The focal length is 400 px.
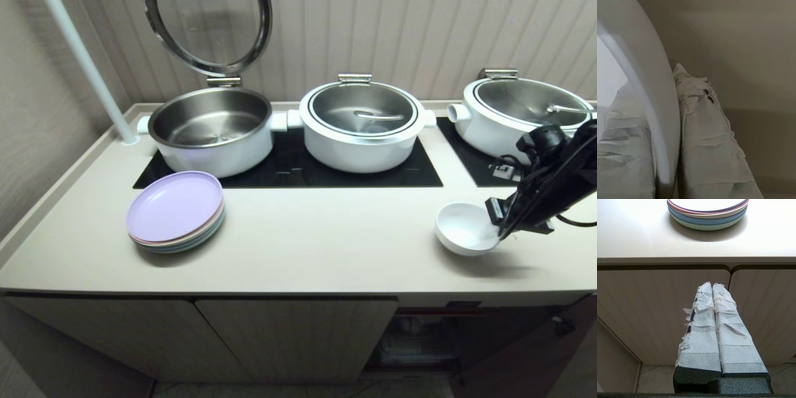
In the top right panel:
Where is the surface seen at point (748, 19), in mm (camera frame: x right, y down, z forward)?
(16, -26, 133)

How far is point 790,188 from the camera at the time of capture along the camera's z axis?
0.17 metres

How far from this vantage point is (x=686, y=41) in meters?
0.14

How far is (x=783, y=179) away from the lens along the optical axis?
166mm

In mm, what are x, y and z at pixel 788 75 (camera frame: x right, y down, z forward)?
(31, -8, 142)

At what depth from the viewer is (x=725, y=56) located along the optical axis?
141mm

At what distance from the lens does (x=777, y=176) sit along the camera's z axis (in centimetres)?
16.6

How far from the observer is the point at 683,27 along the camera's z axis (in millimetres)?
137

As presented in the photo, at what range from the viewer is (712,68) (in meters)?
0.14

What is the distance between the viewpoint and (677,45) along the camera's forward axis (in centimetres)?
14.0

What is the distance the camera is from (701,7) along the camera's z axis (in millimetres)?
132

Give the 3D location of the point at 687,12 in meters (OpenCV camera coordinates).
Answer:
(-0.004, -0.029, 0.134)
